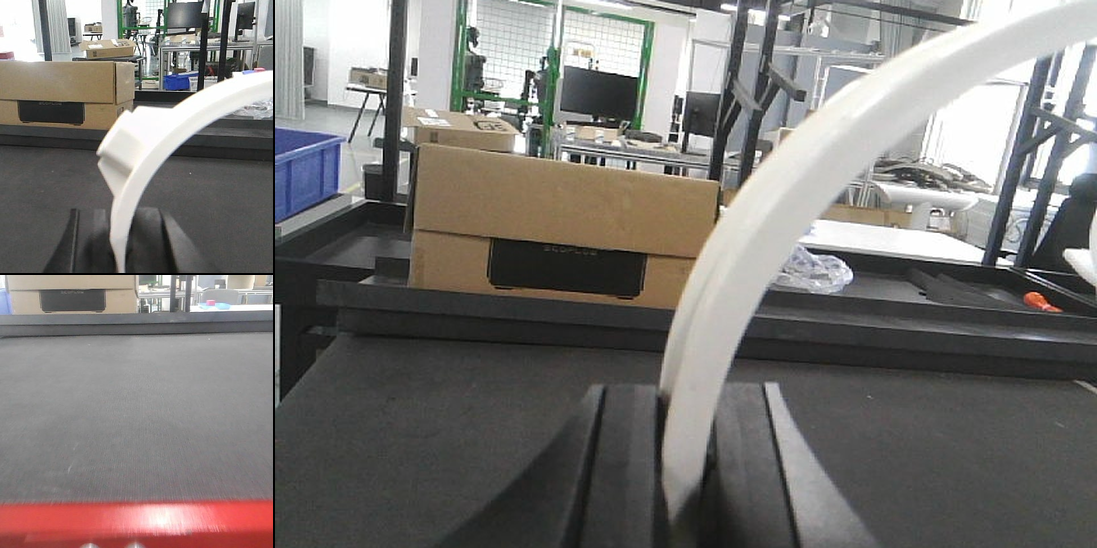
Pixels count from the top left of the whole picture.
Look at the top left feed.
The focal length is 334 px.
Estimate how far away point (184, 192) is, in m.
0.830
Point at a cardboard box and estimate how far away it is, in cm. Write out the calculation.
Location: (61, 92)
Edge pixels: (58, 126), (60, 61)
Span in the image = √((60 - 58)² + (126 - 61)²) = 65 px
Physical span ≈ 20.8 cm
Distance = focal length · physical span / span in the image = 334 · 20.8 / 65 = 106.9 cm
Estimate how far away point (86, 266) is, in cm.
8.1
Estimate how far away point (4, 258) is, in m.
0.638
